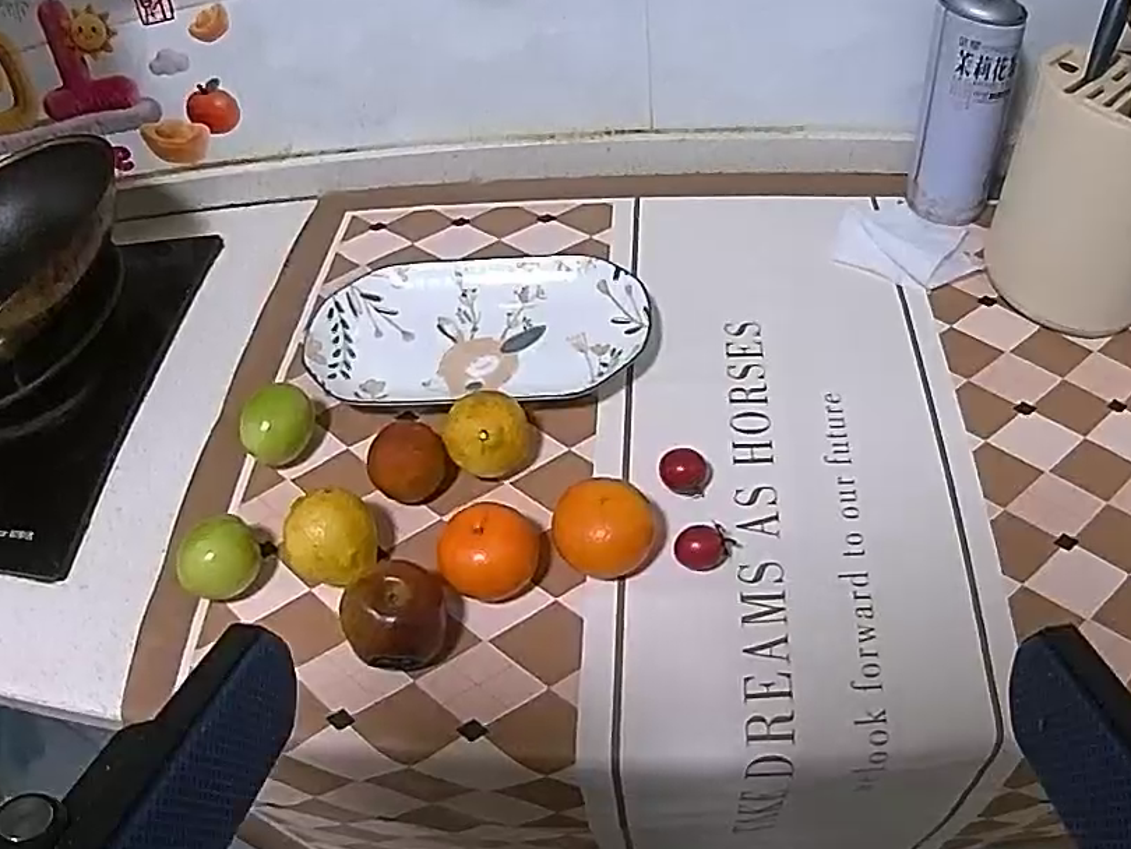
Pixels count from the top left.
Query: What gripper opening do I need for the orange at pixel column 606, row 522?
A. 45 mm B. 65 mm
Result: B
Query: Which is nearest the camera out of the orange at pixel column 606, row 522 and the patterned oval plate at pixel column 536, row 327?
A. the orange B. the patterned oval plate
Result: A
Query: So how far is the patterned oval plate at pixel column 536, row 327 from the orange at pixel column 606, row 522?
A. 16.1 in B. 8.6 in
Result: B
